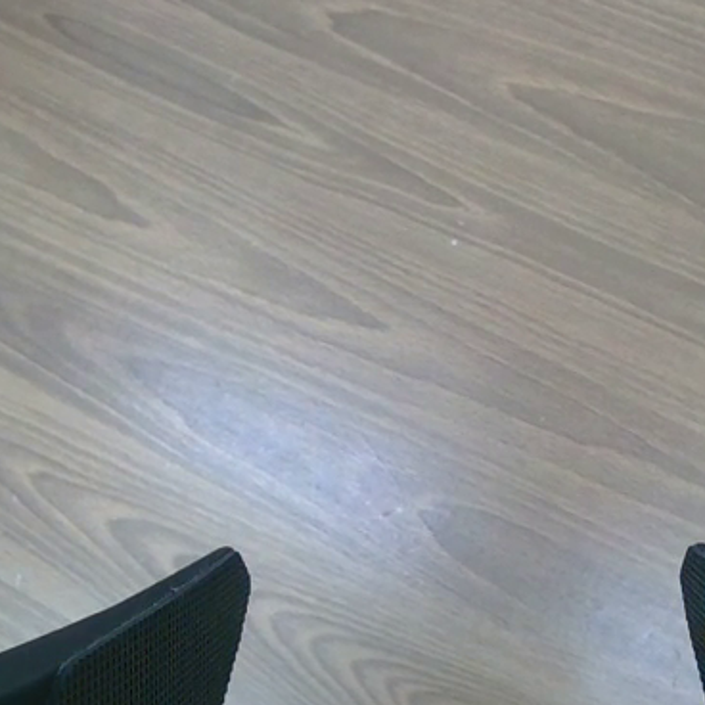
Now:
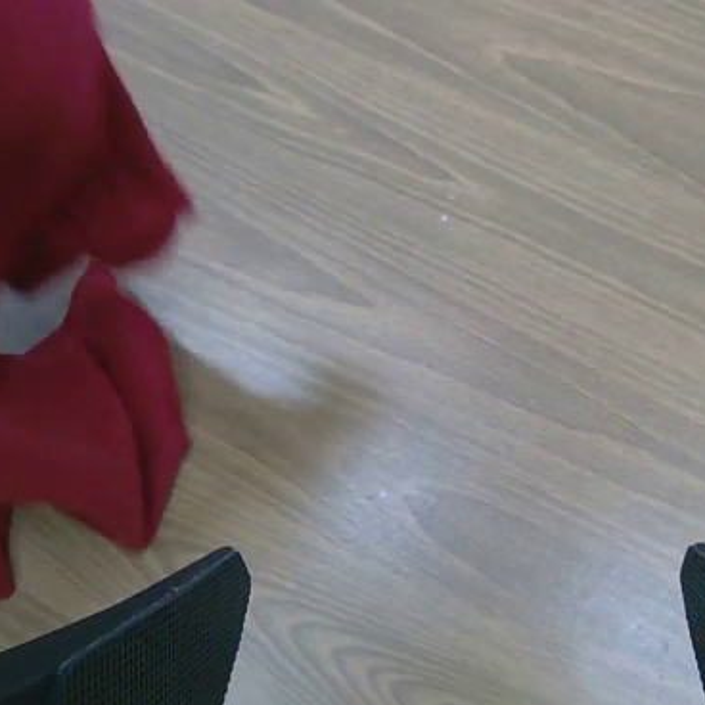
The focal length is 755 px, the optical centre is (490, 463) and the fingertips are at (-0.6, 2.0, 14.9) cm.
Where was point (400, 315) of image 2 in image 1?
[413, 336]
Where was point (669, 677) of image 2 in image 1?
[681, 684]
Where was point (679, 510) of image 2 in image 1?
[687, 521]
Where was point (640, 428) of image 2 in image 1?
[648, 442]
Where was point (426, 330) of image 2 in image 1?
[438, 351]
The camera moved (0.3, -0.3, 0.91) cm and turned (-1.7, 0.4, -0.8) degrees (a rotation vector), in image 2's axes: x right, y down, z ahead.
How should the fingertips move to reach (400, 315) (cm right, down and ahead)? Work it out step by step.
In image 1: (413, 336)
Lens distortion: small
Corrected for the turn = (413, 336) rotated by (1.7, -0.4, 0.8) degrees = (409, 312)
Disparity in x = 409 − 400 = 9 px, too small to triangulate
Depth ≈ 33.3 cm
Right of the camera = (x − centre x) × depth ÷ focal length = (400 − 490) × 33.3 ÷ 755 = -4.0 cm
Down from the camera = (y − centre y) × depth ÷ focal length = (315 − 463) × 33.3 ÷ 755 = -6.5 cm
From the fingertips = (right, down, depth) − fingertips = (-4.0, -6.5, 33.3) − (-0.6, 2.0, 14.9) = (-3.4, -8.5, 18.4) cm
Between the fingers? no
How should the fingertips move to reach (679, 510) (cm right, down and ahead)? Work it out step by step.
In image 1: (687, 521)
Lens distortion: small
Corrected for the turn = (687, 521) rotated by (1.7, -0.4, 0.8) degrees = (680, 501)
Disparity in y = 501 − 510 = -9 px, too small to triangulate
Depth ≈ 30.8 cm
Right of the camera = (x − centre x) × depth ÷ focal length = (679 − 490) × 30.8 ÷ 755 = 7.7 cm
Down from the camera = (y − centre y) × depth ÷ focal length = (510 − 463) × 30.8 ÷ 755 = 1.9 cm
From the fingertips = (right, down, depth) − fingertips = (7.7, 1.9, 30.8) − (-0.6, 2.0, 14.9) = (8.3, -0.1, 15.9) cm
Between the fingers? no
